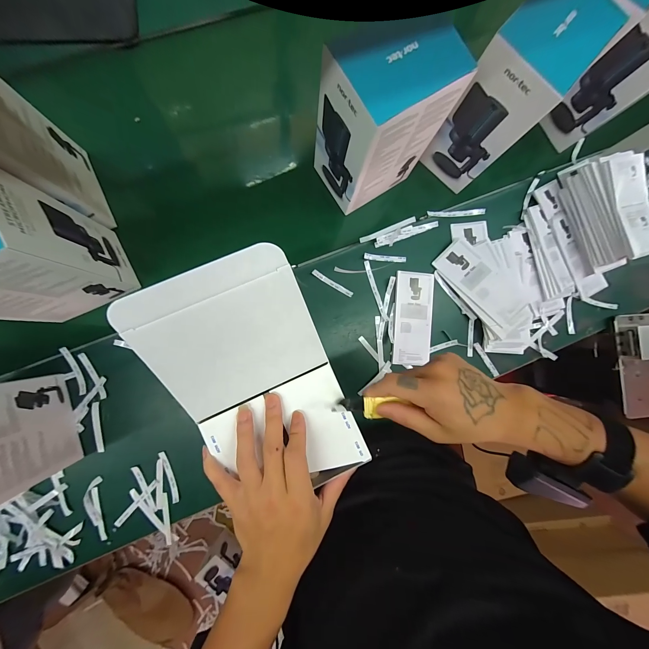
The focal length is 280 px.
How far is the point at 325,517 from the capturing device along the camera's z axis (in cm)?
27.3

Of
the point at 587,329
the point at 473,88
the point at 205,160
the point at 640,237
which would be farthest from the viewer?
the point at 205,160

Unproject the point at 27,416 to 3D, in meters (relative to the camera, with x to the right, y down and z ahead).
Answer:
(-0.429, 0.133, 0.398)

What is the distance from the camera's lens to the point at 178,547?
118.8cm

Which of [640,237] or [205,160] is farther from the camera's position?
[205,160]

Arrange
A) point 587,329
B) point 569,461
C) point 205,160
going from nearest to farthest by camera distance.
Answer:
1. point 569,461
2. point 587,329
3. point 205,160

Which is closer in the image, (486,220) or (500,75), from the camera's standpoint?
(500,75)

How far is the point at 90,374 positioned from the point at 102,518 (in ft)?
0.81

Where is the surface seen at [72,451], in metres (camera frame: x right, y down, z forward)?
(-0.417, 0.210, 0.455)

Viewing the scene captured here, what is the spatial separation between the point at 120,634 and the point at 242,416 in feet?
6.06

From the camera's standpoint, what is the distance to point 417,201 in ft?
2.14

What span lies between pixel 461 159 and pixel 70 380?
78.8cm

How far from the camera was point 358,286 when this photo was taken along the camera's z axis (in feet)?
1.74

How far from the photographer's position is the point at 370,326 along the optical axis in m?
0.53

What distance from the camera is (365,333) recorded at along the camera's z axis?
53.1 cm

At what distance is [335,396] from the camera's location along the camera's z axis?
0.29 m

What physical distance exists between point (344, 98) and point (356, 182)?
0.376 ft

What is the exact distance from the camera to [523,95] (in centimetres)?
35.7

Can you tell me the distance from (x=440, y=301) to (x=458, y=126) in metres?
0.29

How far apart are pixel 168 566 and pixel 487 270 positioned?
1635 mm

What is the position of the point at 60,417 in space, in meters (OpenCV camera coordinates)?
(-0.431, 0.151, 0.449)

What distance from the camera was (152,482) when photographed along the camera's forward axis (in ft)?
1.60
